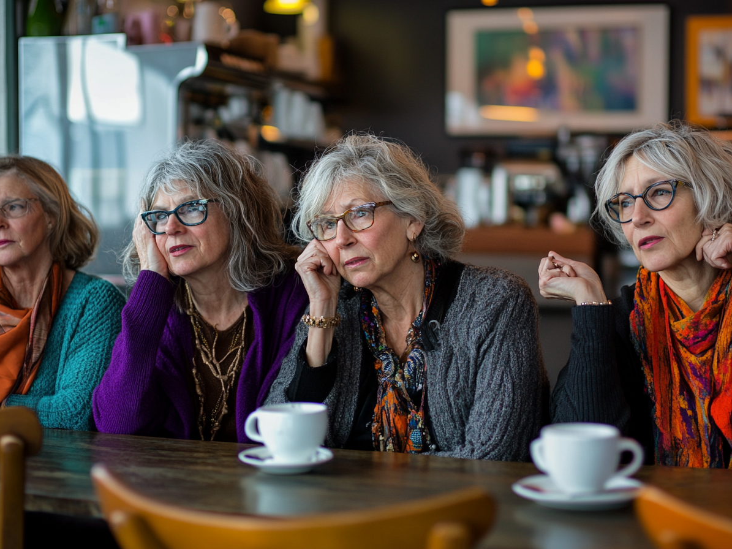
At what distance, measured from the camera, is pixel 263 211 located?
2.22 m

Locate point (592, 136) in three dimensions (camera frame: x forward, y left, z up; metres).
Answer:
(5.55, -1.57, 0.96)

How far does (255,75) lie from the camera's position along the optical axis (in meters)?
3.91

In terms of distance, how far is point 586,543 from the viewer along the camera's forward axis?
103cm

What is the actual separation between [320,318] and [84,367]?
26.0 inches

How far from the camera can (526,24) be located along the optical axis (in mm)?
5623

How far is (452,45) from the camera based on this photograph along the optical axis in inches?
225

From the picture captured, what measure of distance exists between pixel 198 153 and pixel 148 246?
11.0 inches

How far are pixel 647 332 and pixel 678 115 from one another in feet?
12.8

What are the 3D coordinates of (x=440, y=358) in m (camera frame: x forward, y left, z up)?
(1.85, -0.17, -0.19)

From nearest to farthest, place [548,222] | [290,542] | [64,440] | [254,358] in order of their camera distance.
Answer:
[290,542]
[64,440]
[254,358]
[548,222]

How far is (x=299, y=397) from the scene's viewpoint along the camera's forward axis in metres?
1.87

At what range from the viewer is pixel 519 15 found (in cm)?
562

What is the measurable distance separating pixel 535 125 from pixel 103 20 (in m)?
3.22

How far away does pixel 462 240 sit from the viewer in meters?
2.04

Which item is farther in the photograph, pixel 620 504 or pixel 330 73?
pixel 330 73

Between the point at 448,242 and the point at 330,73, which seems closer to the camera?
the point at 448,242

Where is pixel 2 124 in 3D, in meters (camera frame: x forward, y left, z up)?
(3.29, 1.49, 0.61)

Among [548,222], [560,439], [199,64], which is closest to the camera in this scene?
[560,439]

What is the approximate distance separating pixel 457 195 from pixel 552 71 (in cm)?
114

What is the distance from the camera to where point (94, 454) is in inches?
60.6

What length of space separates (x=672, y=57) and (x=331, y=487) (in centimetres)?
503

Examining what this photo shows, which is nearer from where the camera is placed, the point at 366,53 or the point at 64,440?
the point at 64,440
